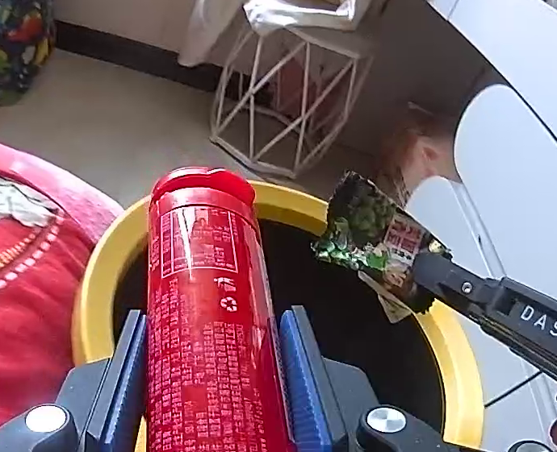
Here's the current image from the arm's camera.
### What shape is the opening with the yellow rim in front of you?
The opening is round.

### Now find how far the crumpled green snack wrapper at (364, 237) is from the spot at pixel (86, 281). Use a full sentence.
From the spot at pixel (86, 281) to the crumpled green snack wrapper at (364, 237) it is 15.1 cm.

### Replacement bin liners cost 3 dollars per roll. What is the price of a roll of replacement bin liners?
A roll costs 3 dollars.

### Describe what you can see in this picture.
A gripper holds a shiny red cylindrical container over a dark bin with a yellow rim, while another black gripper on the right holds a crumpled green wrapper, with red fabric and a white wire frame nearby.

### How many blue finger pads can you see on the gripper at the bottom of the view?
Two finger pads

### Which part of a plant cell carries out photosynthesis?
The chloroplast

